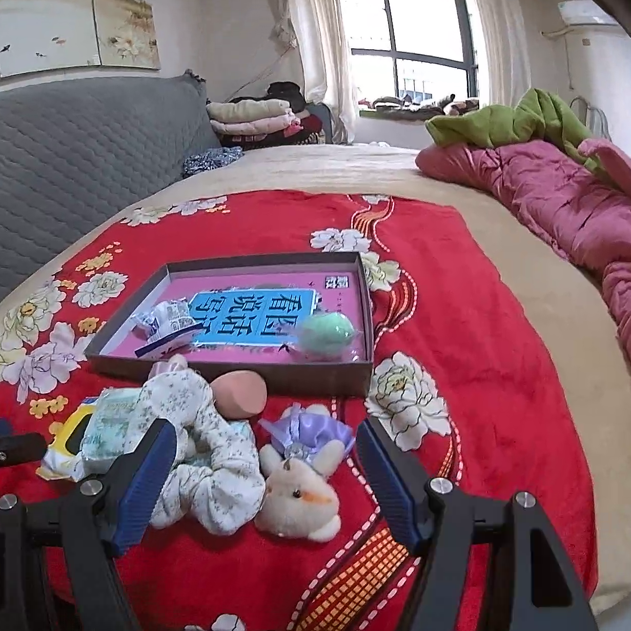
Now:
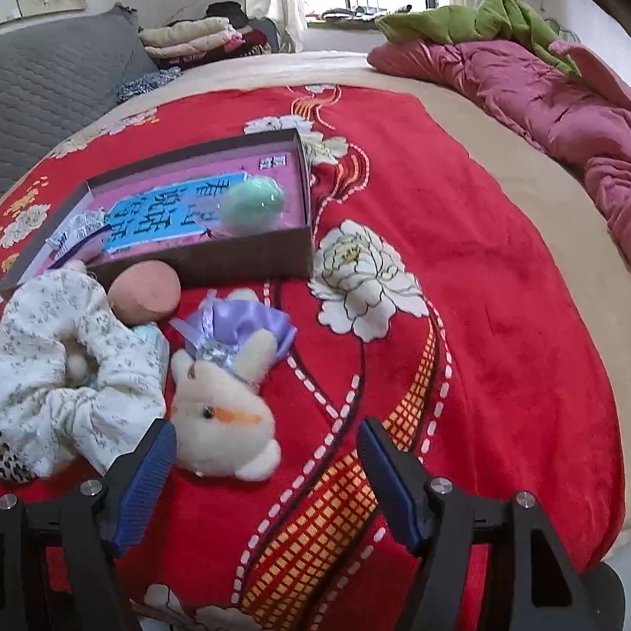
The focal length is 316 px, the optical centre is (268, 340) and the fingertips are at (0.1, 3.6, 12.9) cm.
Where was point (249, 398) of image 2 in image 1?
[324, 486]
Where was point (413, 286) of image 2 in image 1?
[442, 410]
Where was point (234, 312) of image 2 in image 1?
[314, 424]
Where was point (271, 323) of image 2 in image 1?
[340, 433]
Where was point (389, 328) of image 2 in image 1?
[421, 443]
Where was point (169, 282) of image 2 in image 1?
[260, 390]
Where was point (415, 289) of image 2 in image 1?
[443, 412]
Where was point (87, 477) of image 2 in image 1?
[190, 529]
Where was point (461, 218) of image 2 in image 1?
[484, 347]
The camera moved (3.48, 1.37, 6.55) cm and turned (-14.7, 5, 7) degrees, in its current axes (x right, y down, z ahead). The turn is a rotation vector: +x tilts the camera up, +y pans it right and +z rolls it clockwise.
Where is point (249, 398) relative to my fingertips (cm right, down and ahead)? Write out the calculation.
Match in image 1: (324, 486)
Lens distortion: too large to triangulate
Estimated depth ≈ 13.3 cm
Right of the camera = (x − centre x) × depth / focal length = (249 − 268) × 13.3 / 316 = -0.8 cm
Down from the camera = (y − centre y) × depth / focal length = (398 − 340) × 13.3 / 316 = 2.4 cm
Offset = (right, down, depth) − fingertips = (-0.8, 2.4, 13.3) − (0.1, 3.6, 12.9) = (-0.9, -1.2, 0.4) cm
Between the fingers? maybe
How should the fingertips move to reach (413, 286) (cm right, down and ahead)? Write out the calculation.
Match in image 1: (442, 410)
Lens distortion: too large to triangulate
Estimated depth ≈ 17.8 cm
Right of the camera ≈ 9.0 cm
Down from the camera ≈ -3.3 cm
Offset = (right, down, depth) − fingertips = (9.0, -3.3, 17.8) − (0.1, 3.6, 12.9) = (8.9, -6.9, 4.9) cm
Between the fingers? no
